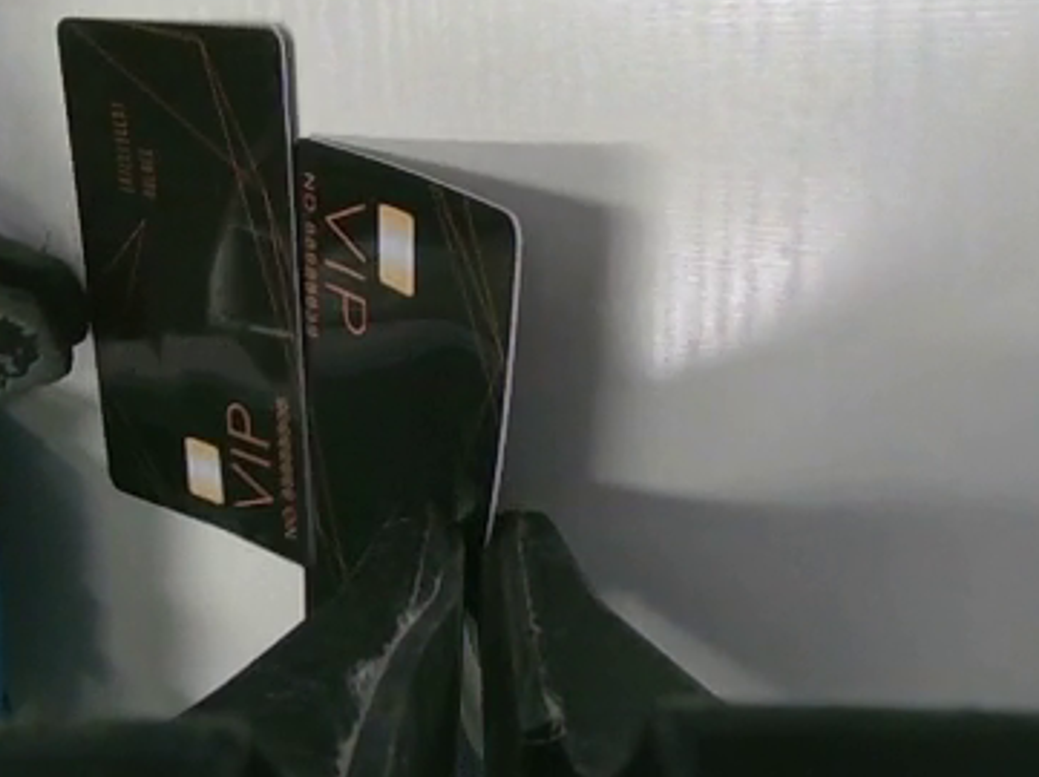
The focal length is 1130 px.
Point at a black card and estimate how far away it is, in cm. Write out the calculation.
Location: (179, 110)
Opposite edges: (172, 25), (194, 517)
Span in pixels = √((194 − 172)² + (517 − 25)²) = 492 px
Actual span ≈ 8.2 cm
Distance from the camera = focal length × actual span / span in pixels = 1130 × 8.2 / 492 = 18.8 cm
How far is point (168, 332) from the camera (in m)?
0.19
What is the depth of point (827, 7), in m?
0.12
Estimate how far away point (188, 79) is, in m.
0.17
